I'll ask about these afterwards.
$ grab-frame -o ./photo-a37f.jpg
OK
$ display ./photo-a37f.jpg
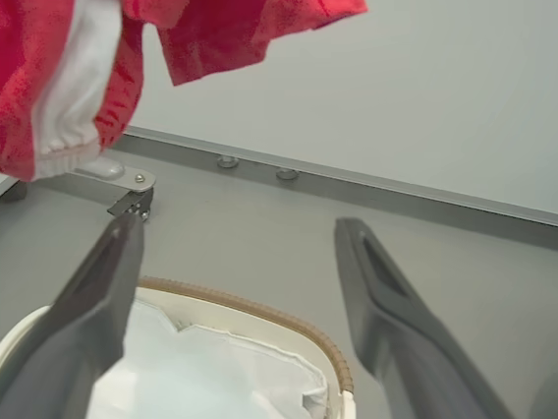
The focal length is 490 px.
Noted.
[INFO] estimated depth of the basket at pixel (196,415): 48.0 cm
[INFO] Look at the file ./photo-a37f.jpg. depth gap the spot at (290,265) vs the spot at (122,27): 56.2 cm
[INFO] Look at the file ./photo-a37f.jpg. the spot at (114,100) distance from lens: 14.8 cm
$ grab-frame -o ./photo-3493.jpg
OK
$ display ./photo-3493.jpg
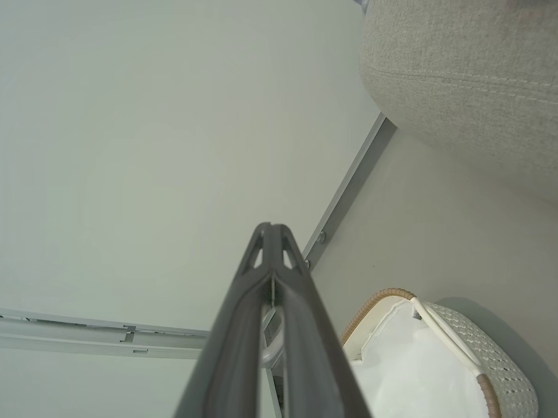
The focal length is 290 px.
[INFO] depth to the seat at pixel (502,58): 17.2 cm
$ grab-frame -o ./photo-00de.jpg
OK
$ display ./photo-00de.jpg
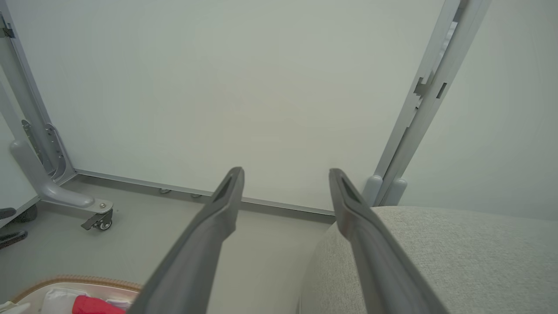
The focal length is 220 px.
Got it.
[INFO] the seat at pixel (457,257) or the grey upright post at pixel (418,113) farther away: the grey upright post
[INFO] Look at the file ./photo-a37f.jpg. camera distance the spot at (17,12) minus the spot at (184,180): -72.2 cm
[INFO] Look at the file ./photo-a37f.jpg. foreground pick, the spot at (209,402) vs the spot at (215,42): the spot at (215,42)
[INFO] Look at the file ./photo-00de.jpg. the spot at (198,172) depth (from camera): 63.8 cm
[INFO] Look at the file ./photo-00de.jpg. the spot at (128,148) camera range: 61.6 cm
